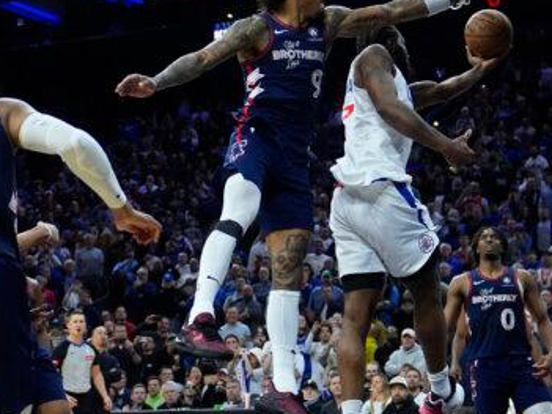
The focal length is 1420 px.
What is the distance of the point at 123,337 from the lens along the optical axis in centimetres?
1906

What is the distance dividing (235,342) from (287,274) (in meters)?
9.88

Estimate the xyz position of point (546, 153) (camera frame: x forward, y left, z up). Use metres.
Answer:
(23.17, -4.42, 0.87)

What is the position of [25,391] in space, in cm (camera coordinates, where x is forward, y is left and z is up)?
(566, 99, -73)

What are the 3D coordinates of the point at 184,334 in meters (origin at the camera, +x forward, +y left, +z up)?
(6.85, 0.44, -0.61)

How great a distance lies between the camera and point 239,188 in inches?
279

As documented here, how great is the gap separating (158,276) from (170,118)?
890 cm

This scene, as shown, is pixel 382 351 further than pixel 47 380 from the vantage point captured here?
Yes

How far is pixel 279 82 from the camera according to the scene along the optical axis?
726 cm

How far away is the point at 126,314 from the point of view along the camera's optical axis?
2132 cm

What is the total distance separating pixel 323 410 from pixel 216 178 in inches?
479

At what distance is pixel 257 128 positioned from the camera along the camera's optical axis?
725cm

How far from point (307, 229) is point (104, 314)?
42.9 feet

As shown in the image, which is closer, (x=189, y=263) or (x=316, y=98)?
(x=316, y=98)

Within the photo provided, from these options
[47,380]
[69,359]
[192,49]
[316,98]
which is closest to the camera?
[316,98]

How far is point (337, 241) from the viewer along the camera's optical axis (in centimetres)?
773

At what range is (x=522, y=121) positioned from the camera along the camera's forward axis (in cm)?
2441

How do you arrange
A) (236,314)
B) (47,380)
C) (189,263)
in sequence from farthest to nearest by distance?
1. (189,263)
2. (236,314)
3. (47,380)

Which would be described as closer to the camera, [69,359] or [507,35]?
[507,35]

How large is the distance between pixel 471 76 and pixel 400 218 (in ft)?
3.61

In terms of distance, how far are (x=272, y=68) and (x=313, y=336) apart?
33.5 feet

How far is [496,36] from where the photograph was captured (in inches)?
317

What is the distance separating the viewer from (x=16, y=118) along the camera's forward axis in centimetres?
556
